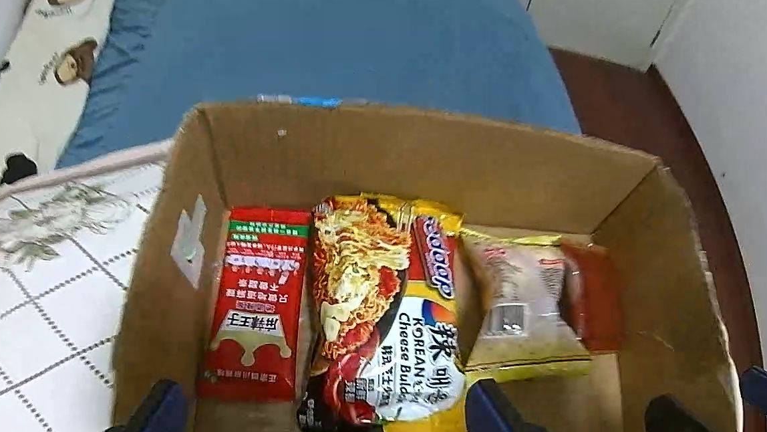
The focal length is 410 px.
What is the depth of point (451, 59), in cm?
84.0
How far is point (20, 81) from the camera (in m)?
0.76
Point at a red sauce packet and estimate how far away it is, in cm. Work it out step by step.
Position in the image: (255, 312)
Edges: (215, 297), (300, 311)
Span in the image = sqrt((300 - 215)^2 + (311 - 297)^2) = 86 px
Real span: about 5.7 cm
Depth = focal length * real span / span in the image = 410 * 5.7 / 86 = 27.2 cm
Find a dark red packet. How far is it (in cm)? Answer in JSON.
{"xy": [599, 299], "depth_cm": 26.5}
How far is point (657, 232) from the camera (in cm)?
23.2
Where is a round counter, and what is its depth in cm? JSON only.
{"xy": [8, 326], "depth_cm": 24.0}
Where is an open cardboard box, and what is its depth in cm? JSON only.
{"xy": [455, 138], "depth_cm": 23.3}
